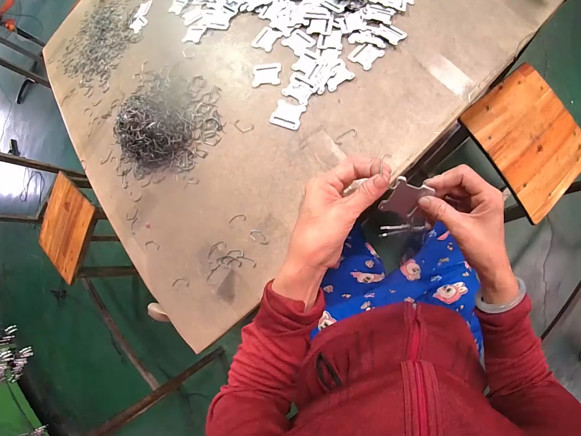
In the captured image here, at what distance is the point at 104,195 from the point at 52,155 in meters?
1.944

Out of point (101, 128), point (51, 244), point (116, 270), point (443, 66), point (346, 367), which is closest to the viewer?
point (346, 367)

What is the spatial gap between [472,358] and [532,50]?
61.43 inches

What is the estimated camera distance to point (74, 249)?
31.19 inches

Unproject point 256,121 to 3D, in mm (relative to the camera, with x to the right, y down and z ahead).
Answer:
(-56, -160, 487)

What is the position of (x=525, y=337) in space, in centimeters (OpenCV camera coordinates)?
(26.3, 13.5, 24.6)

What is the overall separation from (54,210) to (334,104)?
0.982 metres

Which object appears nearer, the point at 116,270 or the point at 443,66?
the point at 443,66

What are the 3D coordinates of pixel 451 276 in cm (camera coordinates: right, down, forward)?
(28.8, 10.4, 48.6)

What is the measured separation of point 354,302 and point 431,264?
180mm

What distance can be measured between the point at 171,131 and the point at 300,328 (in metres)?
0.389

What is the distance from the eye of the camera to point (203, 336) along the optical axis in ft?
1.586

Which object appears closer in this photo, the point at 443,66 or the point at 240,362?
the point at 240,362

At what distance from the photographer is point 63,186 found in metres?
0.826

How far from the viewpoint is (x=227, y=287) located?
47.3cm

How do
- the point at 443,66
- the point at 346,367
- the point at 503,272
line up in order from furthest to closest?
the point at 443,66 → the point at 346,367 → the point at 503,272

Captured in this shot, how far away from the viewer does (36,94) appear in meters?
1.841

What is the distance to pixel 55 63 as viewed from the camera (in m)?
0.683

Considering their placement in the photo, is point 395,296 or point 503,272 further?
point 395,296

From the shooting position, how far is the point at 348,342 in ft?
1.304

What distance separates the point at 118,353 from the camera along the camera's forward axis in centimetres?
143.8

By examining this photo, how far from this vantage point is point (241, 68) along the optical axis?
1.644 feet

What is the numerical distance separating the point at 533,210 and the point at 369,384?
1.738ft
